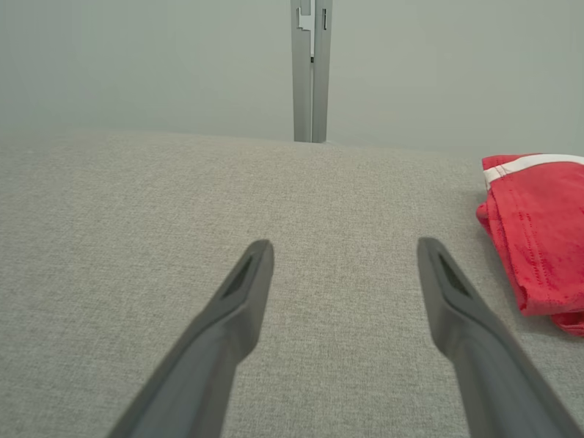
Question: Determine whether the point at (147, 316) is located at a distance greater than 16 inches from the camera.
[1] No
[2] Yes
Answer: 1

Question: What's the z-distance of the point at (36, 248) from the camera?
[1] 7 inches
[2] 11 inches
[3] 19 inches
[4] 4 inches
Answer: 2

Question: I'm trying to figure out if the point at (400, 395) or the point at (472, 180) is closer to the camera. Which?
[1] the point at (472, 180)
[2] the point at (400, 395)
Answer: 2

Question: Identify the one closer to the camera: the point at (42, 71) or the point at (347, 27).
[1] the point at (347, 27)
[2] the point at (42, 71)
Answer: 1

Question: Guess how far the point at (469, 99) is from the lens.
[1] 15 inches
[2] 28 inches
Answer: 2

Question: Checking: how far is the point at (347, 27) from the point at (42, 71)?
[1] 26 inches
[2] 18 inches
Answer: 1

